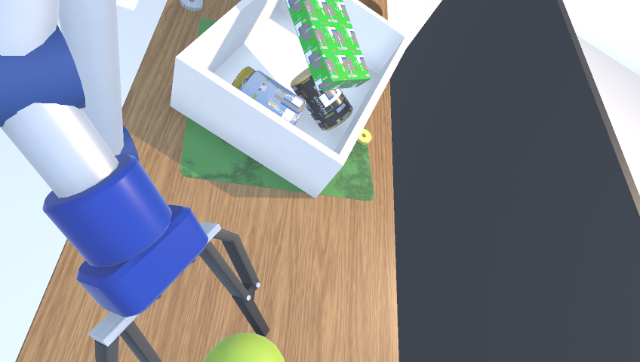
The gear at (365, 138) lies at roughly 826 mm from the camera.
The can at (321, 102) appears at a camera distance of 731 mm.
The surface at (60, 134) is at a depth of 223 mm.
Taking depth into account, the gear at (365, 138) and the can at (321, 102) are 142 mm apart.
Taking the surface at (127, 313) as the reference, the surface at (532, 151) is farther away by 578 mm.
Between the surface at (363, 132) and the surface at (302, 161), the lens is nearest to the surface at (302, 161).
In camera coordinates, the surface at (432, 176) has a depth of 1166 mm.
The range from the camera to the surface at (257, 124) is 637 mm.
